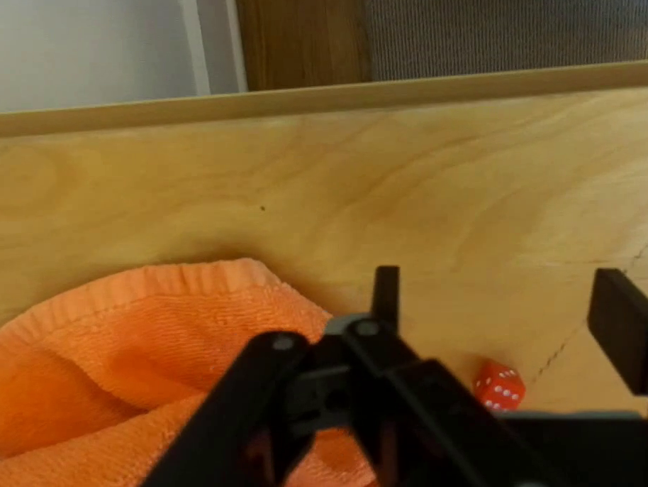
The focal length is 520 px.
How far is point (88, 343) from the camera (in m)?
0.191
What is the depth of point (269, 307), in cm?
19.2
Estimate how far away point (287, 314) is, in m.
0.193
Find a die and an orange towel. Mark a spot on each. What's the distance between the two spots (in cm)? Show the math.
Die: pixel (498, 382), depth ≈ 20.6 cm
Orange towel: pixel (75, 392), depth ≈ 21.3 cm
Gap in the image plane ≈ 17.1 cm
Depth gap = 21.3 - 20.6 = 0.7 cm
Straight-line distance = √(gap in the image plane² + depth gap²) = √(17.1² + 0.7²) = 17.1 cm
